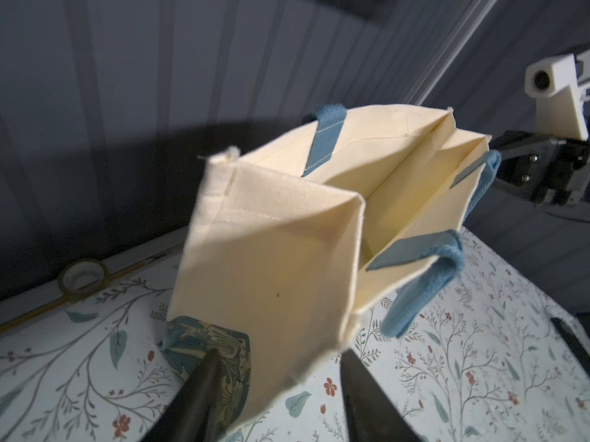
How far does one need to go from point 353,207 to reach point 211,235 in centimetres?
6.2

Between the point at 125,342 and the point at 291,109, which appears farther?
the point at 291,109

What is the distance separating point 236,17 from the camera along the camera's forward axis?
0.707 ft

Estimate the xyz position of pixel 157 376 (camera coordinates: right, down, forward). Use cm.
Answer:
(-13.3, 14.0, 23.1)

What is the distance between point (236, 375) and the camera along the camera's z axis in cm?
14.5

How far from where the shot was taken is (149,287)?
0.275m

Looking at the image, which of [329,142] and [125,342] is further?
[125,342]

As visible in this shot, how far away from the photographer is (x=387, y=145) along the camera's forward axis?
0.815 ft

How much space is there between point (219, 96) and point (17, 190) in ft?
0.616

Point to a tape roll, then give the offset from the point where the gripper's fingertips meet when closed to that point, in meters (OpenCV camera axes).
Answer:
[84,274], offset (-0.223, 0.005, 0.161)

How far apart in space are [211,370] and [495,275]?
72.1 cm

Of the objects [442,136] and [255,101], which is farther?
[255,101]

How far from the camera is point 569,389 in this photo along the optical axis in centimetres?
46.5

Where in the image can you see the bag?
[269,274]

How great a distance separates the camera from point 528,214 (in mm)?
665

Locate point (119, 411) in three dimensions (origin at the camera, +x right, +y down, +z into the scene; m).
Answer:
(-0.152, 0.154, 0.206)

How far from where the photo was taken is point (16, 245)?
20.5 centimetres

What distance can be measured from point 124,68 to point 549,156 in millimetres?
409

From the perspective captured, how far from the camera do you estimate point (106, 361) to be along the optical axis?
0.726 feet
